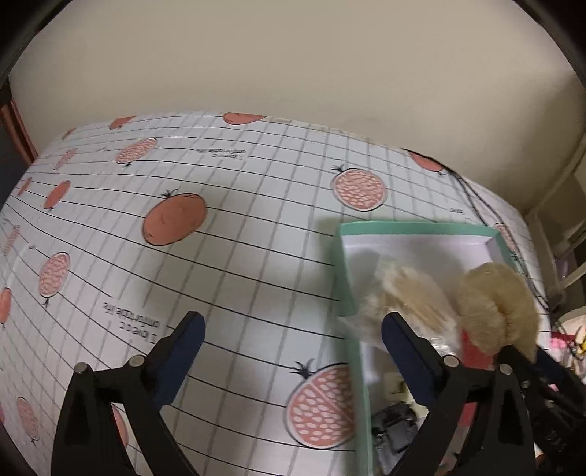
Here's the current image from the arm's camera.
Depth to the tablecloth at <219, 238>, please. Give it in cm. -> Depth: 19.4 centimeters.
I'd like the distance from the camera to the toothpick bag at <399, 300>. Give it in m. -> Roughly 0.125 meters.
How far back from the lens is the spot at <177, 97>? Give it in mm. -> It's roughly 319 millimeters from the lens.
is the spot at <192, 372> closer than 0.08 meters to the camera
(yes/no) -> no
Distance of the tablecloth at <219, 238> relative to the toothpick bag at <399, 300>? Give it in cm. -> 15.4 centimeters
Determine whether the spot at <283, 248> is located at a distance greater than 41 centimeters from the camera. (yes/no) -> no
